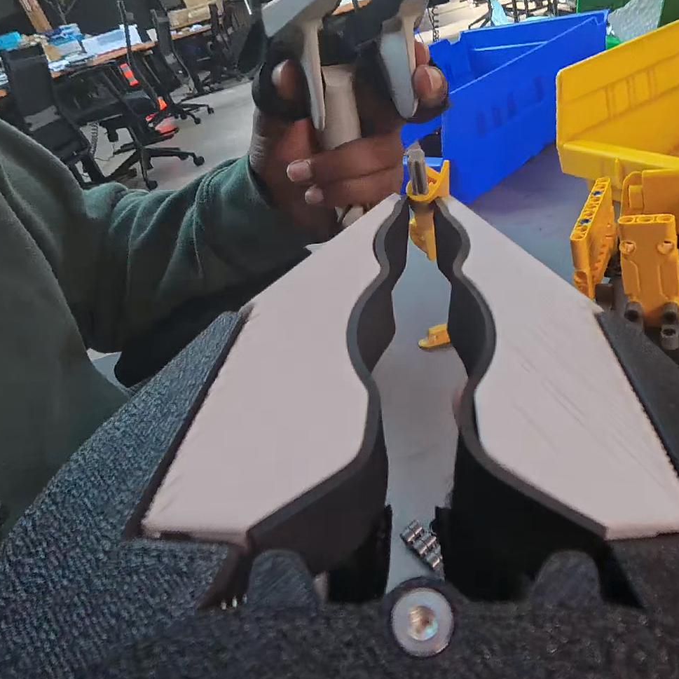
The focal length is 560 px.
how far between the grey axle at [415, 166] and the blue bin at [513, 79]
15.9 inches.
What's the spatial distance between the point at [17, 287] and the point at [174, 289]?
4.4 inches.
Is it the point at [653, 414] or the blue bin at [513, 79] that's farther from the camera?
The blue bin at [513, 79].
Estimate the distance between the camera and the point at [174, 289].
16.9 inches.
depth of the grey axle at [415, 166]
5.2 inches.
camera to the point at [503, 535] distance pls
3.0 inches.
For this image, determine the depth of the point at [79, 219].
16.5 inches.
